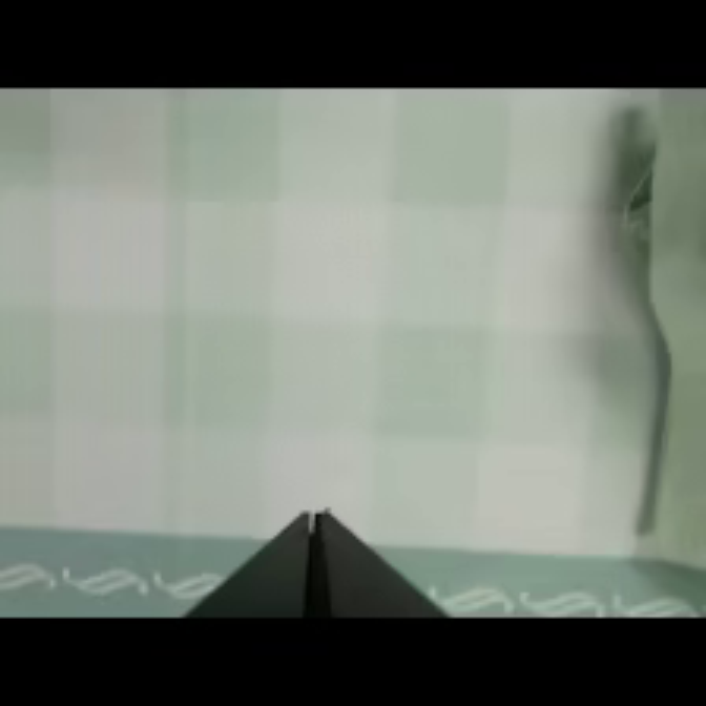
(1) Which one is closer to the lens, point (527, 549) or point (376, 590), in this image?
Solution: point (376, 590)
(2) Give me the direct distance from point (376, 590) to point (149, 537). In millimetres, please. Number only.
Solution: 168
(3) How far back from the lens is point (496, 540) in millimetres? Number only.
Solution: 289
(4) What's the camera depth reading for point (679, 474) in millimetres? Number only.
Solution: 281
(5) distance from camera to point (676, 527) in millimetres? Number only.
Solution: 286
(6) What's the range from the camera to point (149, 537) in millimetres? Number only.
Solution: 291
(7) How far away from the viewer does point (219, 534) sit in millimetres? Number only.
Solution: 290
